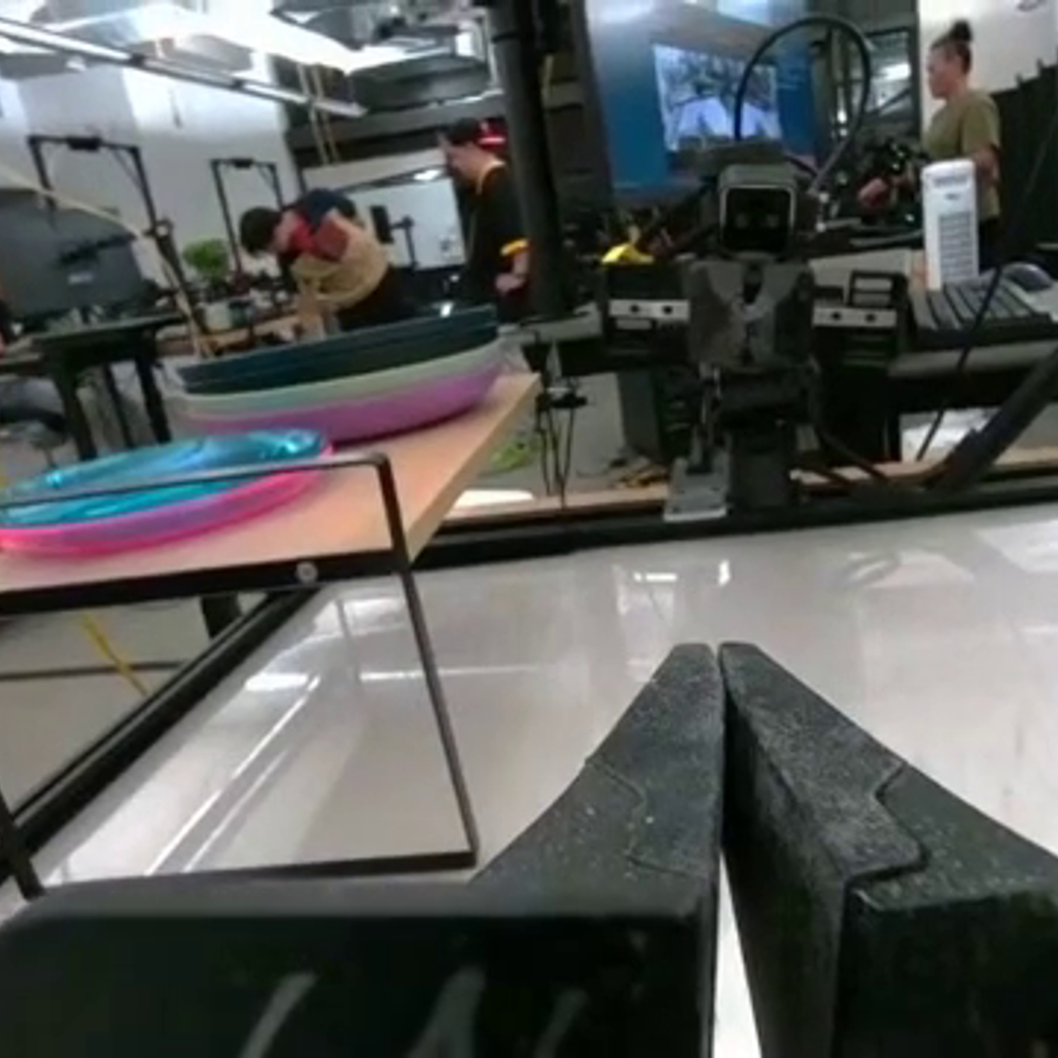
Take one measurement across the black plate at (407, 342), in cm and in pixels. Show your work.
Physical size ≈ 17.5 cm
Edge pixels: (186, 387), (494, 326)
Size in pixels = √((494 - 186)² + (387 - 326)²) = 314 px
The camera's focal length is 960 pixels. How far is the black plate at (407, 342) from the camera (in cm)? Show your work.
Distance from the camera = focal length × physical size / size in pixels = 960 × 17.5 / 314 = 53.5 cm
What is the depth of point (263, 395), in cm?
50.5
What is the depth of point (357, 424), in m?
0.520
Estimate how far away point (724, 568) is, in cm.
68.2
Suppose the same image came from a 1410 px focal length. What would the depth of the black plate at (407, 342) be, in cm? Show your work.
Distance from the camera = focal length × physical size / size in pixels = 1410 × 17.5 / 314 = 78.6 cm
